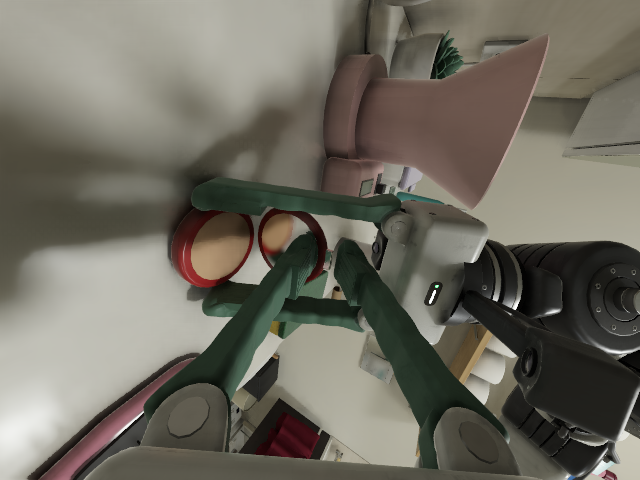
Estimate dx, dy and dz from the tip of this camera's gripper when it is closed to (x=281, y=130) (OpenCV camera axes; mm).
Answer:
(-37, -108, 25)

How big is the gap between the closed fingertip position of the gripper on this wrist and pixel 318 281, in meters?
0.13

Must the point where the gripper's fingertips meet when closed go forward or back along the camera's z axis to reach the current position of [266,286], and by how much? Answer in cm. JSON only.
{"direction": "back", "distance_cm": 6.0}

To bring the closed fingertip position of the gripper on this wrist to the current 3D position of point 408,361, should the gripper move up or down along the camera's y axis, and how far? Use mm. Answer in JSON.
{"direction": "down", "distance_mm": 36}

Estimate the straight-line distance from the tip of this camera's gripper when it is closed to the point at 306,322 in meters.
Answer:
0.05

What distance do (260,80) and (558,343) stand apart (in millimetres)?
215

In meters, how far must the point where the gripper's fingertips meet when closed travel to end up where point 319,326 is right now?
1.28

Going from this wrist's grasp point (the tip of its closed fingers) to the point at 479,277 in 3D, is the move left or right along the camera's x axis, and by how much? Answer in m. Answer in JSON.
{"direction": "right", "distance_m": 0.092}

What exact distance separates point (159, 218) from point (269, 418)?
2012 mm

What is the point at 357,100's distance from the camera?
0.24 meters

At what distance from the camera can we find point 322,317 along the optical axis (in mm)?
175

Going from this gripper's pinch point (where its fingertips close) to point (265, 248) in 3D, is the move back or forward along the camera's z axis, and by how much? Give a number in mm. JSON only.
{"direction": "forward", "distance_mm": 20}

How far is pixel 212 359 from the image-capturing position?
0.249 ft

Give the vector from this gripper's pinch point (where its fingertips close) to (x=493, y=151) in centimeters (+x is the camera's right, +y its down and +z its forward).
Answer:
(13.6, -8.4, 0.9)

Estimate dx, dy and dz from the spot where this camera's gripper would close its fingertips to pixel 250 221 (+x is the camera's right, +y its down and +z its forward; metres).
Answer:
(-0.060, -0.028, 0.010)

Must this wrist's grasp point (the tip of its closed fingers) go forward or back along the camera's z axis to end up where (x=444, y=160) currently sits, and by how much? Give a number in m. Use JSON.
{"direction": "forward", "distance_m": 0.046}

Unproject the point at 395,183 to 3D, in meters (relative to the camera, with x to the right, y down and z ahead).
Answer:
(0.145, -0.108, 0.444)

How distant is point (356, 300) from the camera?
14.5cm

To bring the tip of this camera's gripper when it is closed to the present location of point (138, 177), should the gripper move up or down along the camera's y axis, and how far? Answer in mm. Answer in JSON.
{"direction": "up", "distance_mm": 45}

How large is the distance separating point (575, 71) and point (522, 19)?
0.883 feet
